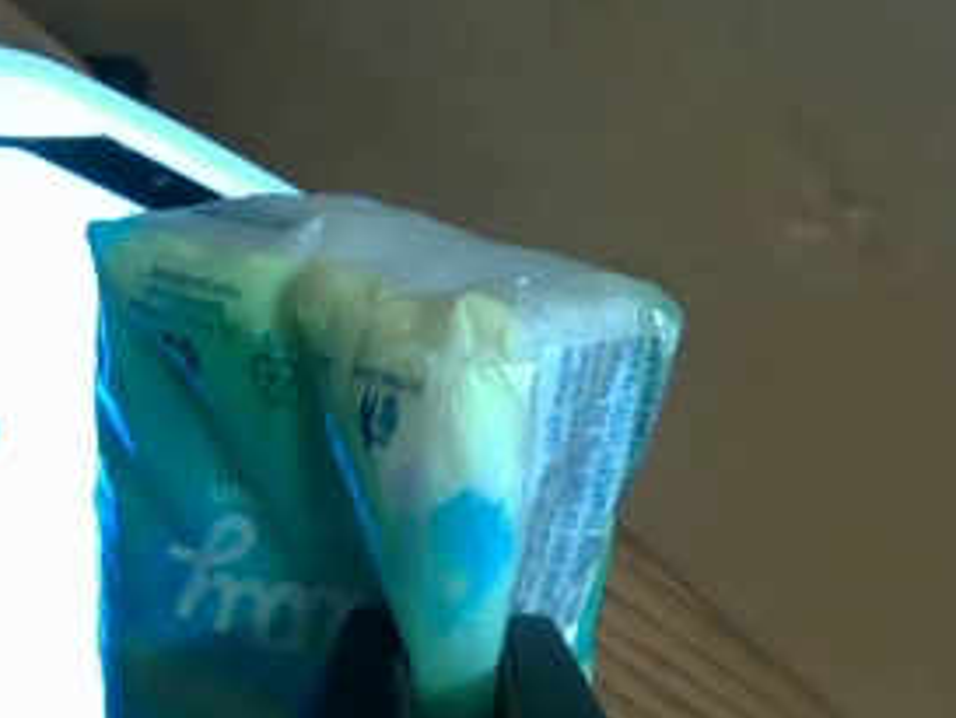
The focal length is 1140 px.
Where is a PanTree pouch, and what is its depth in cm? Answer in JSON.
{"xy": [379, 380], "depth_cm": 8.0}
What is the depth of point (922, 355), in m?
0.254
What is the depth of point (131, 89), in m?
0.263
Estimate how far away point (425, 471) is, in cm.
7.9
